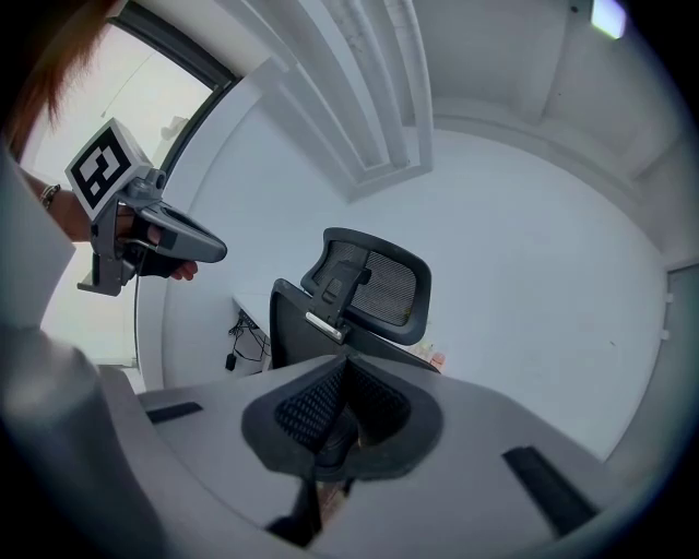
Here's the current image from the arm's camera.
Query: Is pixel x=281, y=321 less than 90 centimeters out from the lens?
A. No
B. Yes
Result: B
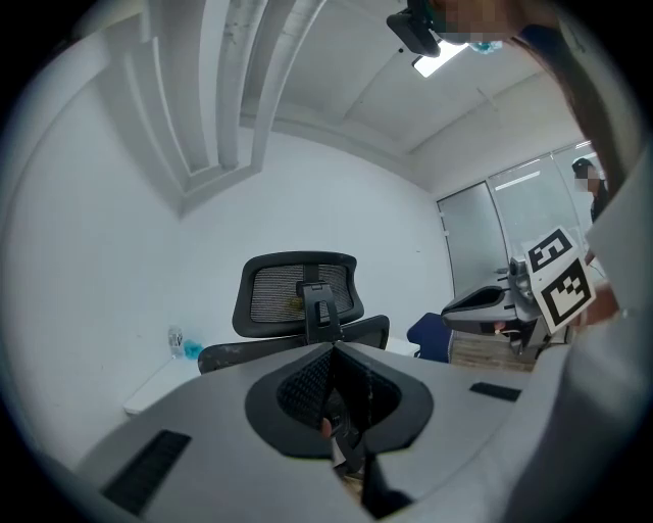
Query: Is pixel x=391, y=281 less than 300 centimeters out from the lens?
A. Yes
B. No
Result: A
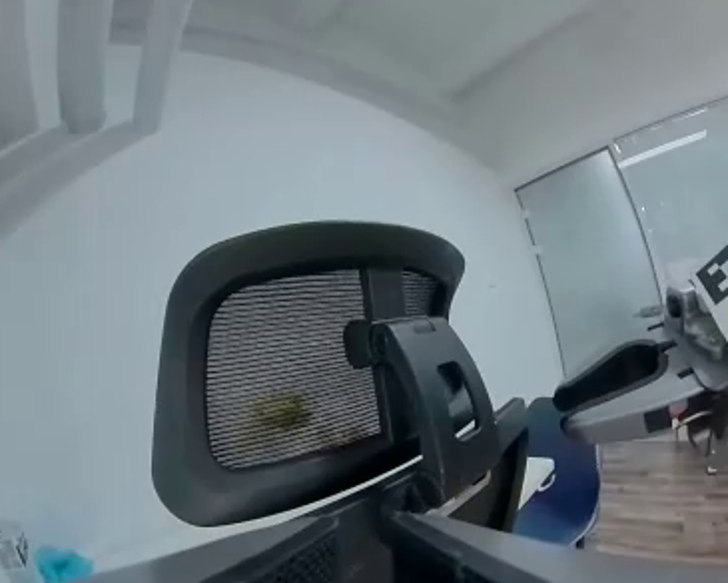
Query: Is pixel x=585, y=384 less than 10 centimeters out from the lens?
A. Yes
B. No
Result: B
